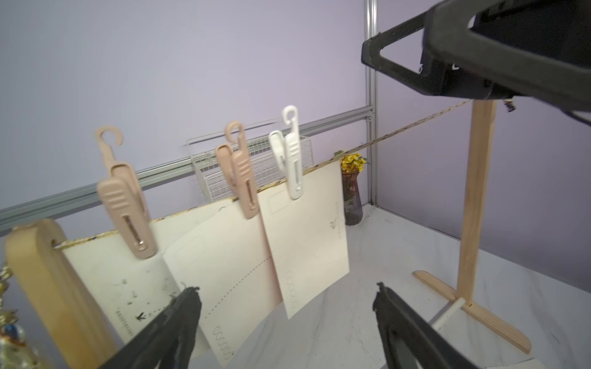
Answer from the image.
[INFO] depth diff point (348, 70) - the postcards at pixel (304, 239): 52.1 centimeters
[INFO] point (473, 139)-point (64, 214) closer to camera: point (473, 139)
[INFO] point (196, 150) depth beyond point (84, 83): 13.3 centimeters
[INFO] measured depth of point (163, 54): 44.3 centimeters
